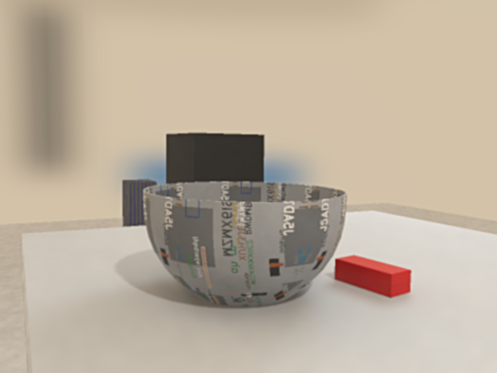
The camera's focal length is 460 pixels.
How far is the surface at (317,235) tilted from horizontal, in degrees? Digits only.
81

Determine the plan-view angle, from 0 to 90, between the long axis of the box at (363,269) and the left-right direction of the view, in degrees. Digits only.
54

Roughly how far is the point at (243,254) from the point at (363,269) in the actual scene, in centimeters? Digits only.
15

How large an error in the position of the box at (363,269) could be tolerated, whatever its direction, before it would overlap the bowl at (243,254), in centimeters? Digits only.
2

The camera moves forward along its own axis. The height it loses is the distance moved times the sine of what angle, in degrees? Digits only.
5

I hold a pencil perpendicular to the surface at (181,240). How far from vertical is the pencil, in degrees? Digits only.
78

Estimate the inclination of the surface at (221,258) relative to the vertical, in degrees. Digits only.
20

